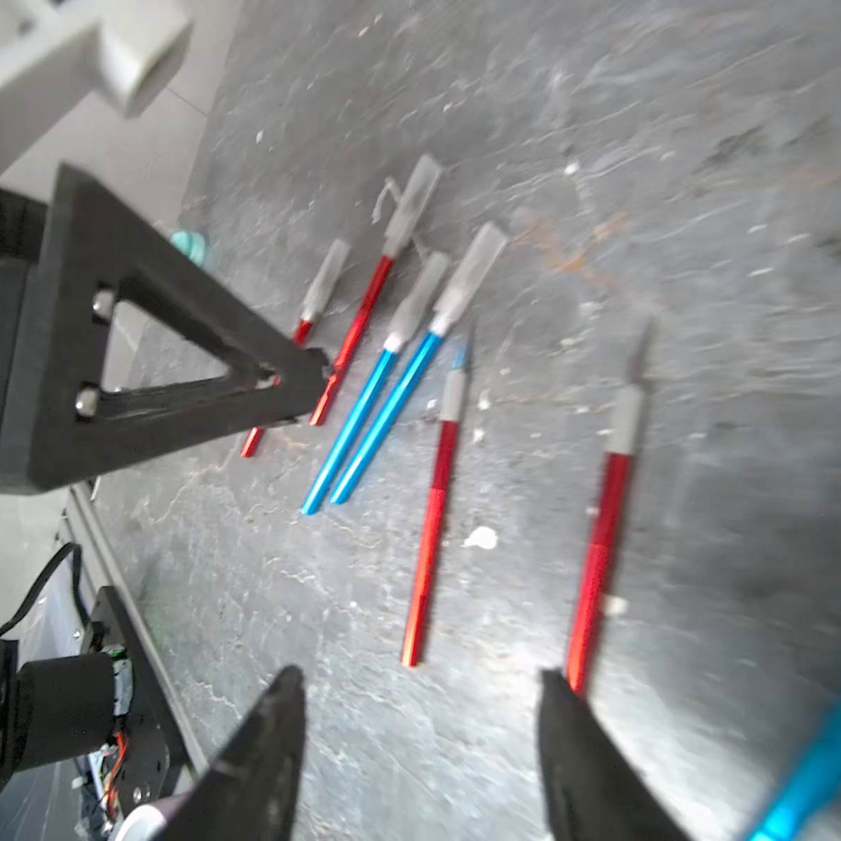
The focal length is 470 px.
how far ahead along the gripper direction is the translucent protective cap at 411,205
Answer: Something like 0.196 m.
